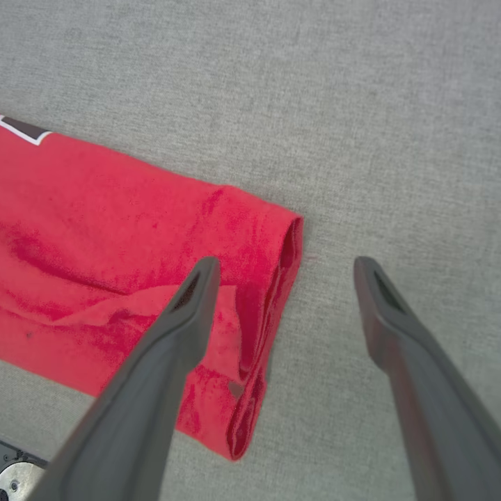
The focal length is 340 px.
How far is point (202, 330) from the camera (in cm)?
8.5
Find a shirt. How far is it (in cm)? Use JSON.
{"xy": [49, 223], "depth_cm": 17.5}
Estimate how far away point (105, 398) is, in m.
0.06
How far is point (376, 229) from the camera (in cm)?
16.0
